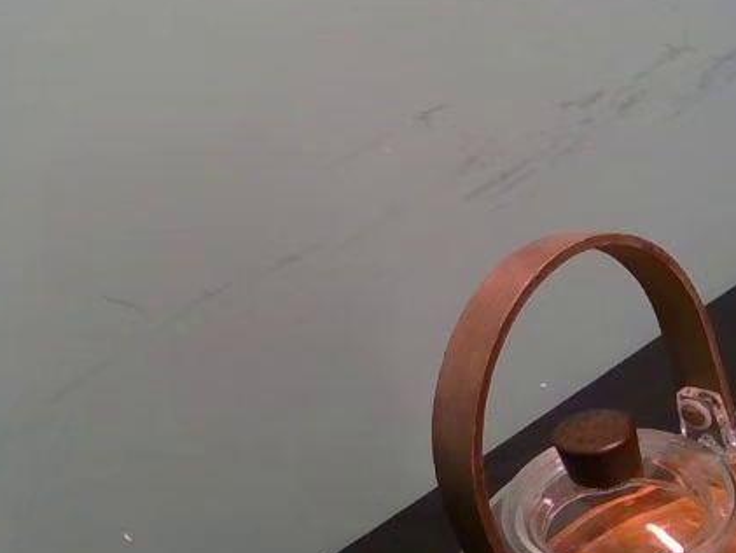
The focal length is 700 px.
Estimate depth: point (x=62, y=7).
34.4 centimeters
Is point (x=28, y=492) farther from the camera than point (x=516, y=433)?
nope
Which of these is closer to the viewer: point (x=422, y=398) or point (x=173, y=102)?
point (x=173, y=102)
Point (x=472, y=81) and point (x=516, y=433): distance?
22.7 centimeters
